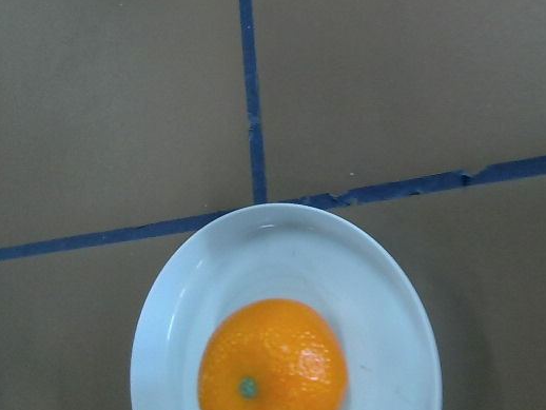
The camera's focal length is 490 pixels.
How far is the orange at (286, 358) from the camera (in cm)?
25.7
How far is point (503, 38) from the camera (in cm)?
27.9
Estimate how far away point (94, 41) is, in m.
0.394
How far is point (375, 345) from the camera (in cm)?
26.4
